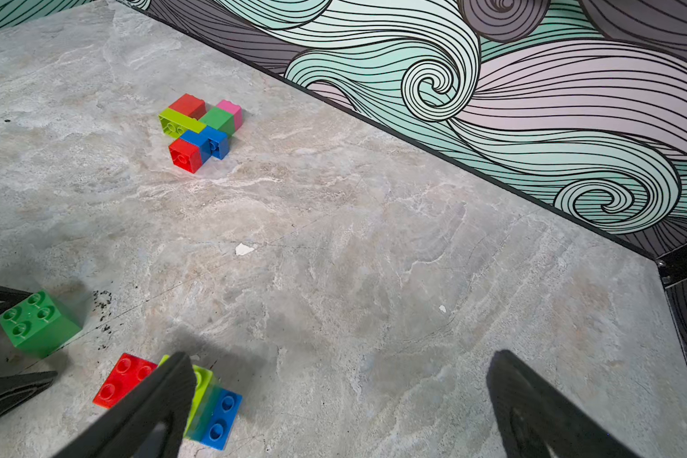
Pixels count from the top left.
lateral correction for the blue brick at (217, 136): Left.
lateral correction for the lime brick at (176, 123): Left.
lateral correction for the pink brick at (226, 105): Left.
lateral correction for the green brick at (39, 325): Left.
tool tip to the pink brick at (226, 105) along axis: 40.6 centimetres.
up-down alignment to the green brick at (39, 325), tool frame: 11.1 centimetres down.
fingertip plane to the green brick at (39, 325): 11.3 centimetres.
